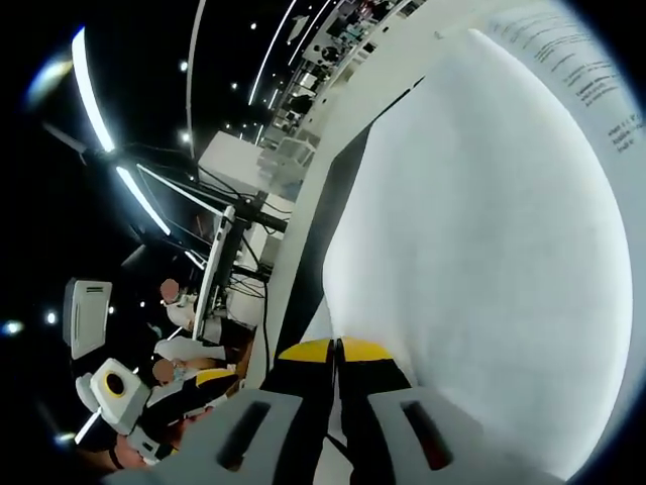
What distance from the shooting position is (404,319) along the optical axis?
0.090 m

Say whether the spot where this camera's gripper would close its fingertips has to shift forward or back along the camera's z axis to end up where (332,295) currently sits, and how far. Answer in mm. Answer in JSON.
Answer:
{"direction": "forward", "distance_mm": 37}

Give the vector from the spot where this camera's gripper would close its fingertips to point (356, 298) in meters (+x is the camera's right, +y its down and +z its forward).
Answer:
(0.012, -0.029, 0.006)

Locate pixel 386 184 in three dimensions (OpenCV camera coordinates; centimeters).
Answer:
(4.2, -4.8, 15.3)

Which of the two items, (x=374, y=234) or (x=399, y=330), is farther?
(x=374, y=234)

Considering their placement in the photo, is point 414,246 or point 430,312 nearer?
point 430,312

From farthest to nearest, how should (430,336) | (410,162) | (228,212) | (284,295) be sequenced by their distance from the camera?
(228,212) → (284,295) → (410,162) → (430,336)

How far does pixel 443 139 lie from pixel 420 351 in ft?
0.381

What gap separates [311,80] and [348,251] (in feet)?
16.664

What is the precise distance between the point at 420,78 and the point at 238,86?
4.998m

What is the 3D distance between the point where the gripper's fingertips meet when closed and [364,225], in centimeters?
8.8

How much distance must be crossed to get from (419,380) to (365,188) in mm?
157

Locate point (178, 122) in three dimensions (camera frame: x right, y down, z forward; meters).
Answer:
(-2.583, -2.105, 2.443)

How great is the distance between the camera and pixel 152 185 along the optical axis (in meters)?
0.338

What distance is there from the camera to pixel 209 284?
0.342 metres

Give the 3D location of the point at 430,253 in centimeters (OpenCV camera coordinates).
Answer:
(4.6, 0.3, 9.1)

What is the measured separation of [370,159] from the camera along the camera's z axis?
0.197 m

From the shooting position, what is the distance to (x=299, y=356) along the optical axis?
87mm

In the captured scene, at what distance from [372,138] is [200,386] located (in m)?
0.319

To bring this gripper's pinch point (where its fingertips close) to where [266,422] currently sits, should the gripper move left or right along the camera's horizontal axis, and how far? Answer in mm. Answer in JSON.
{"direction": "left", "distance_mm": 22}

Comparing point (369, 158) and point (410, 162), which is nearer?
point (410, 162)

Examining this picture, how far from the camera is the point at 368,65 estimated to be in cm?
47.2

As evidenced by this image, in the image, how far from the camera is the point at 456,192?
86 millimetres

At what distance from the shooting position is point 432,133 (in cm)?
11.7

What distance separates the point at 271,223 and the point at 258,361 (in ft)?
1.221

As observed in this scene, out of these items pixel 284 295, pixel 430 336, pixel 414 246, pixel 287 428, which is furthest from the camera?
pixel 284 295

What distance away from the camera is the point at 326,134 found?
1.708ft
